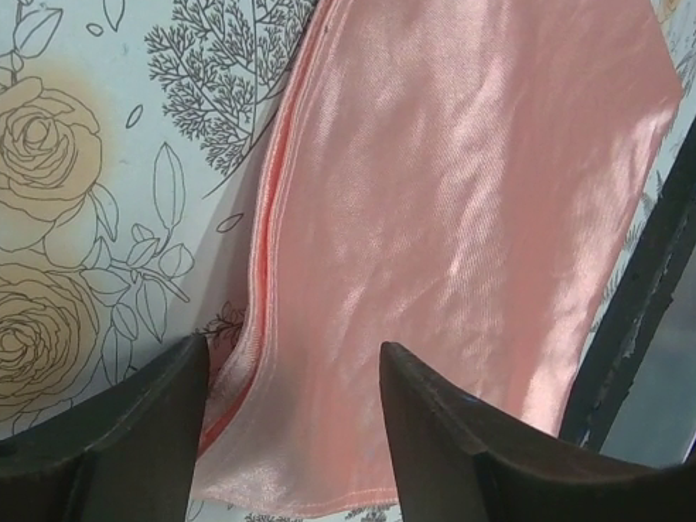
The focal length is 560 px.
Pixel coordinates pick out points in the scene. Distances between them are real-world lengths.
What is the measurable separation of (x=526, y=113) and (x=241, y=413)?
0.522 ft

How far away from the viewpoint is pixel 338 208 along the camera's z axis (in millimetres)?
173

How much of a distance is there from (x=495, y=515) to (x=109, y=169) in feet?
0.335

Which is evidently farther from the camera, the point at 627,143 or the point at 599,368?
the point at 599,368

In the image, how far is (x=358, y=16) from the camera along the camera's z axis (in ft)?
0.524

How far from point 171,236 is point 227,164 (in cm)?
2.3

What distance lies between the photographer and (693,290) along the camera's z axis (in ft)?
1.750

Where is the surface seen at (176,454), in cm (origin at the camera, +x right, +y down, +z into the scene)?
(-3.5, 4.0, 11.0)

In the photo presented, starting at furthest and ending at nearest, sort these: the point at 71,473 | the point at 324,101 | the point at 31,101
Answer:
the point at 324,101 → the point at 31,101 → the point at 71,473

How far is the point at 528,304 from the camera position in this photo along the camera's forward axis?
0.270 metres

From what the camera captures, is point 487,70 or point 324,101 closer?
point 324,101

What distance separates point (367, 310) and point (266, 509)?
0.076 meters

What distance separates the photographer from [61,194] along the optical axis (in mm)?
113

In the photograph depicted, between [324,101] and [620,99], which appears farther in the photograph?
[620,99]

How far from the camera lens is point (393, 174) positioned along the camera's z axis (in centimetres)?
18.6

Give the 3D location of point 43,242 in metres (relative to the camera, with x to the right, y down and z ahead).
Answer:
(-0.065, -0.004, 0.113)

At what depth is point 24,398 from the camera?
0.385 feet

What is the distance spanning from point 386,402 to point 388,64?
0.101 meters

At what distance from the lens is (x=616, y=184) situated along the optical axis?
30.0cm

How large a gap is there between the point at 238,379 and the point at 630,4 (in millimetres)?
246

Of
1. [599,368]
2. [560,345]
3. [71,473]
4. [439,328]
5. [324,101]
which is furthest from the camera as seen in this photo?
[599,368]

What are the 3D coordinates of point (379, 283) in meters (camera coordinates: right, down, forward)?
(0.011, 0.008, 0.194)

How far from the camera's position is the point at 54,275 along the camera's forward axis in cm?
11.6
